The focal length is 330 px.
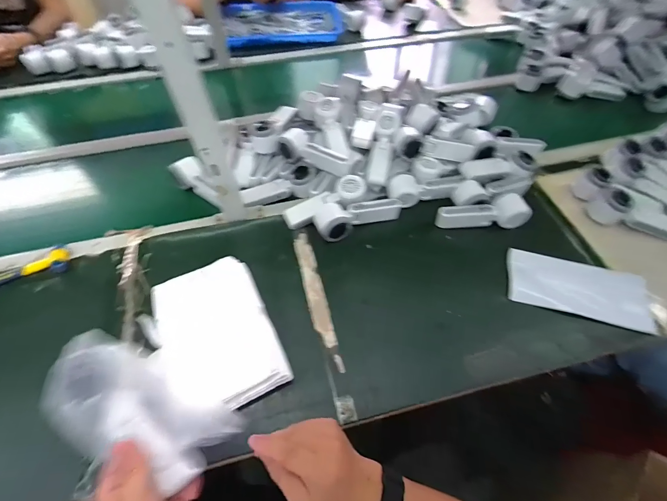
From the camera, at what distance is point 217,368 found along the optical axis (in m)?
0.468

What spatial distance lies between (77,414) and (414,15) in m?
1.547

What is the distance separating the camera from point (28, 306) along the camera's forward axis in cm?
56.1

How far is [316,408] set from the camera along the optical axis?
18.58 inches

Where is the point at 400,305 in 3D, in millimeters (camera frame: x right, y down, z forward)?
(118, 97, 582)

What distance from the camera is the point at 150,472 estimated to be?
0.313 metres

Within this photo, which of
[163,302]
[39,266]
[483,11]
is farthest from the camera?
[483,11]

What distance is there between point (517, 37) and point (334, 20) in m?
0.623

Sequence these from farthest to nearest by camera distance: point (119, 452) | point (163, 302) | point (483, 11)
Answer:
point (483, 11), point (163, 302), point (119, 452)

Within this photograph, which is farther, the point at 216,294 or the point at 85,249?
the point at 85,249

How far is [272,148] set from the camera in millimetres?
716

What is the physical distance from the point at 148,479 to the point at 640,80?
53.37 inches

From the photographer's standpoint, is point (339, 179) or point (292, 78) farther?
point (292, 78)

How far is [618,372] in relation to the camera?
74.0 cm

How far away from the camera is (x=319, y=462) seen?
313 mm

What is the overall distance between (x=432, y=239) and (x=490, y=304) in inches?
6.63

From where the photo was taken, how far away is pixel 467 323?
55.4 centimetres

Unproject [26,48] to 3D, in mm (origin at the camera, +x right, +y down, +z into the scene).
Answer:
(-970, -638, 1044)

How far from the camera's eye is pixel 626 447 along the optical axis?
2.532ft

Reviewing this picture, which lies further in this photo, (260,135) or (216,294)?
(260,135)

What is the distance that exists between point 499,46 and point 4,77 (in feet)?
5.354

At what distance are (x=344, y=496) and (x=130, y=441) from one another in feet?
0.709

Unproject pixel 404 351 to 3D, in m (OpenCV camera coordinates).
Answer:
(0.120, 0.170, 0.560)
